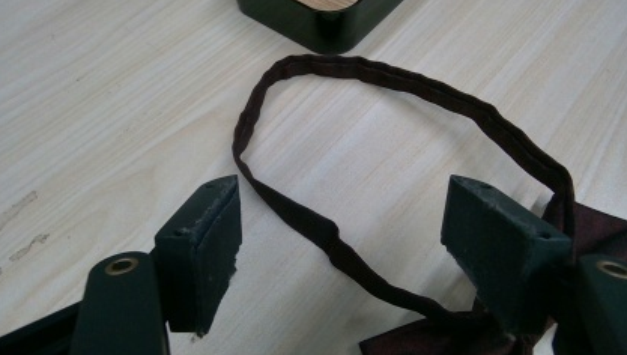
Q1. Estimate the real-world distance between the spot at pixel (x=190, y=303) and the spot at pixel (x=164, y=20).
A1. 21.7 cm

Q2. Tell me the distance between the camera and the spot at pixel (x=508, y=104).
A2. 17.5 cm

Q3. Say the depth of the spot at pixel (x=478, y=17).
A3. 20.5 cm

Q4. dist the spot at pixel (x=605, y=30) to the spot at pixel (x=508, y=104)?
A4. 8.6 cm

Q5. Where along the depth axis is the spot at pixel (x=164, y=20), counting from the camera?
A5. 22.3 cm

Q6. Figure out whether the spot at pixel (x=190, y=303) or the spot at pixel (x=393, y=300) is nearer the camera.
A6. the spot at pixel (x=190, y=303)

